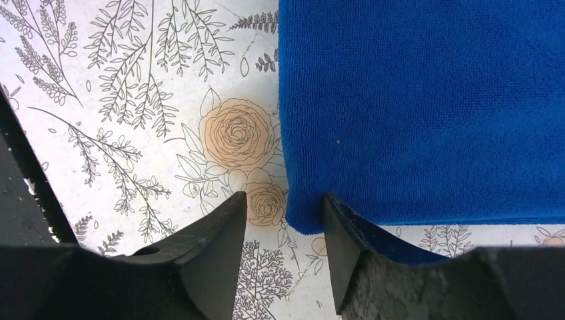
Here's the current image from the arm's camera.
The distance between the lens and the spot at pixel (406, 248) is 0.08 meters.
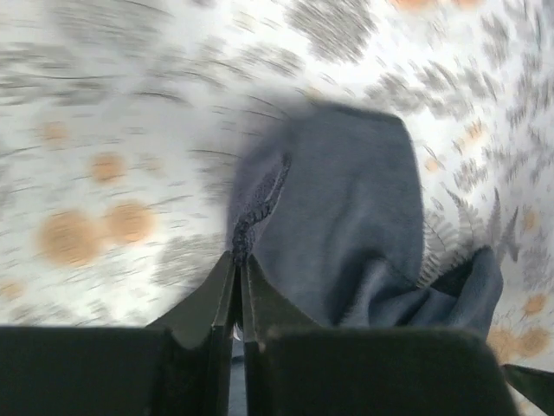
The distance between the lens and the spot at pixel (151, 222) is 0.24 meters.
